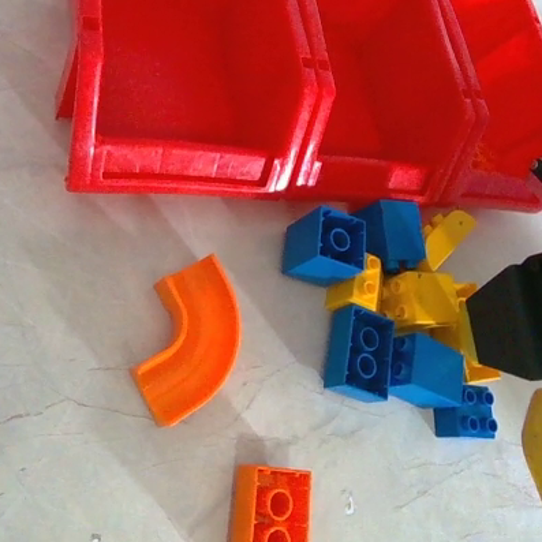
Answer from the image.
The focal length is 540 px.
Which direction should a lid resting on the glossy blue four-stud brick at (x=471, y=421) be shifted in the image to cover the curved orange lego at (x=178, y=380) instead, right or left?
left
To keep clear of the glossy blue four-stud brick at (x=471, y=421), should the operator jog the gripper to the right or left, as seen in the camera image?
left
